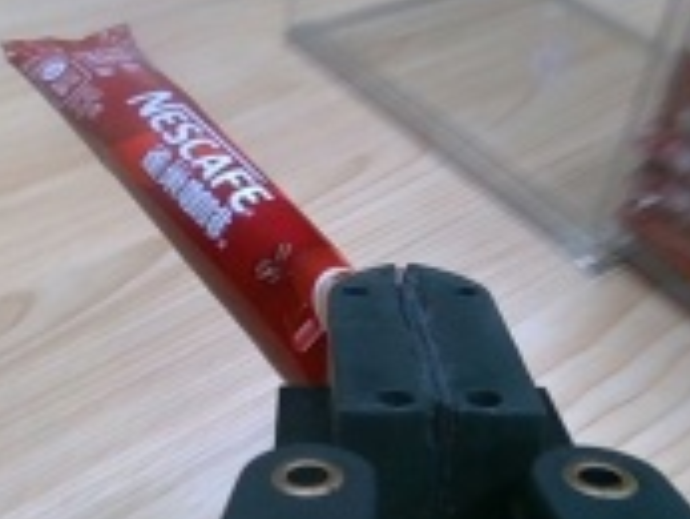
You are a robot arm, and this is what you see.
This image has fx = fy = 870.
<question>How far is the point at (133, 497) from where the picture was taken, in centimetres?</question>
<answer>20.6 cm.</answer>
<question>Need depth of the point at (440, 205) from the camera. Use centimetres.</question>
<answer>Around 30.6 cm.</answer>
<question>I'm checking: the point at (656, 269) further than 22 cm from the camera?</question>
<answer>yes</answer>
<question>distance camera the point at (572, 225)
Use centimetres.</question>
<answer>It's about 28.7 cm away.</answer>
